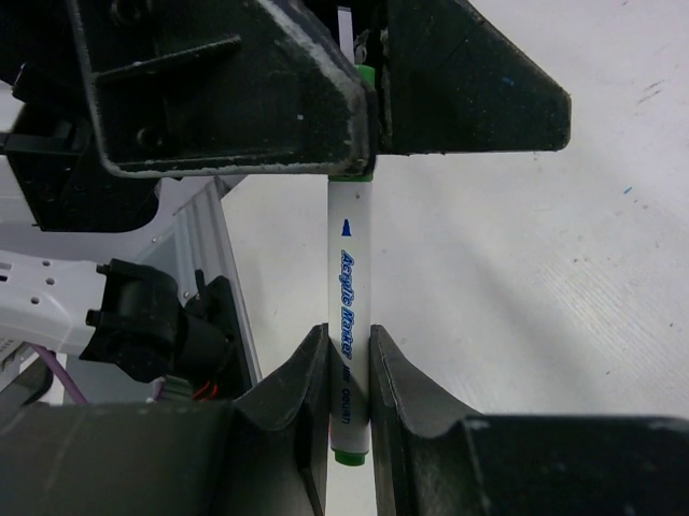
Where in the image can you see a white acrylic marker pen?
(349, 258)

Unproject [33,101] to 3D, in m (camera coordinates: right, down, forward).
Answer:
(-0.141, -0.072, 0.185)

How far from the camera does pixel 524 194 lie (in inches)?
13.68

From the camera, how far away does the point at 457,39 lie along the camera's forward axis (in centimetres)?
10.7

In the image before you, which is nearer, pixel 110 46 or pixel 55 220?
pixel 110 46

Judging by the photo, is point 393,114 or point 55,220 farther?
point 55,220

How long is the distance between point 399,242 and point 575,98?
7.67 inches

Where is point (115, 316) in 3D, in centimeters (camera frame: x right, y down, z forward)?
(-18.7, 4.1, 33.1)

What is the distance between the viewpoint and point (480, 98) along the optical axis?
0.107m

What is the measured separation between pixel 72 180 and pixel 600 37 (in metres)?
0.427

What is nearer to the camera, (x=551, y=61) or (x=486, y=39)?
(x=486, y=39)

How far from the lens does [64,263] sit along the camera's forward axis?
33.0cm

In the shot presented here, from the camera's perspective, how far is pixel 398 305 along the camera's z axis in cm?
36.9

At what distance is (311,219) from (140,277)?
0.626 feet

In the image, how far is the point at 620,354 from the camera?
0.864 feet

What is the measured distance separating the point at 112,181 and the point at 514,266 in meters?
0.274

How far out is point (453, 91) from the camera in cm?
11.2

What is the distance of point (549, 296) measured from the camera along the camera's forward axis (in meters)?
0.302
